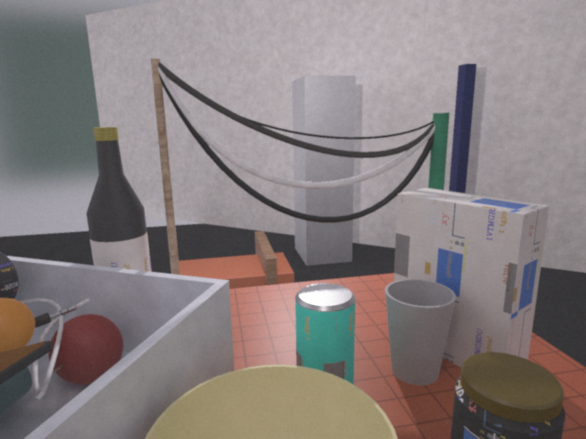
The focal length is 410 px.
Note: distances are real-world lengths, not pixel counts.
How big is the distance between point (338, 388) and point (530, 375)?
162 mm

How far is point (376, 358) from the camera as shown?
0.537 metres

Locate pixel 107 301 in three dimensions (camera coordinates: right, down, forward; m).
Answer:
(-0.247, 0.109, 0.545)

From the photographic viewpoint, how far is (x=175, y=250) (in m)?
0.606

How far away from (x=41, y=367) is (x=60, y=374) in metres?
0.085

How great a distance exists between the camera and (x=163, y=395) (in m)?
0.376

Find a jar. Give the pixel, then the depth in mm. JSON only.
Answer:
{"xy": [506, 399], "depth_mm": 306}

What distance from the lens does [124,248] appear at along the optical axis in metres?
0.560

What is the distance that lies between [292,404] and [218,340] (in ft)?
0.398

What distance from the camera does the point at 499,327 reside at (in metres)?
0.465

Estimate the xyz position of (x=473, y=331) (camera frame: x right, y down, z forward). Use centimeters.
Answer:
(21.7, 13.4, 49.2)

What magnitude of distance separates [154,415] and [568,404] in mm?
434

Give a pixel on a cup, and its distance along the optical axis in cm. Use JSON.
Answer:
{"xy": [417, 328], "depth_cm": 45.6}

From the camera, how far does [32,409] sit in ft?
1.478

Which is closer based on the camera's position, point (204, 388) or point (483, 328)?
point (204, 388)

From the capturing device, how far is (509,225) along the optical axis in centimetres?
43.7

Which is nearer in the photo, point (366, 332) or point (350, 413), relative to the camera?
point (350, 413)

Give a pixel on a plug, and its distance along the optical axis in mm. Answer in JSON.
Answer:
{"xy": [47, 317], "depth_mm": 483}

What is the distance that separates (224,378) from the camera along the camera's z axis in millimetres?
394

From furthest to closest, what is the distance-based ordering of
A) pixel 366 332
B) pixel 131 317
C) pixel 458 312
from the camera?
pixel 366 332
pixel 131 317
pixel 458 312

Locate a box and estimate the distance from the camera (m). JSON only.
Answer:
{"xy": [475, 264], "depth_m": 0.475}
